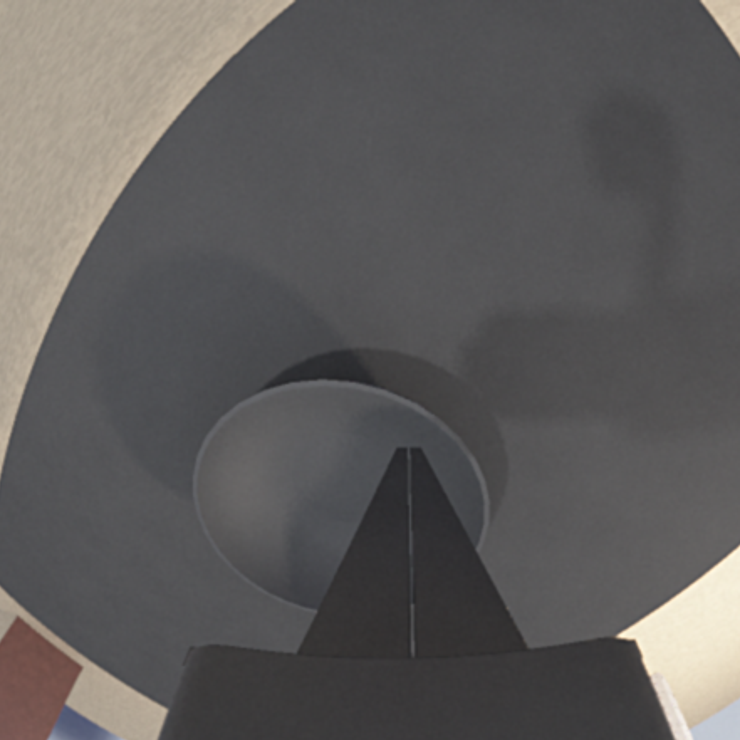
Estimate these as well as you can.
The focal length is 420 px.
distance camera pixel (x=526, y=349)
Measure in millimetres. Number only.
253
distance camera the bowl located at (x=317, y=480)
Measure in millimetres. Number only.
285
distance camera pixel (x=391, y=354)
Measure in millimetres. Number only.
254
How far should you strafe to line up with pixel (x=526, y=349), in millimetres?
74 right
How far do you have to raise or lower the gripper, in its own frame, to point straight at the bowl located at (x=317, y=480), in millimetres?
82 down
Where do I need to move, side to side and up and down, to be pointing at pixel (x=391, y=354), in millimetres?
9 left and 7 up
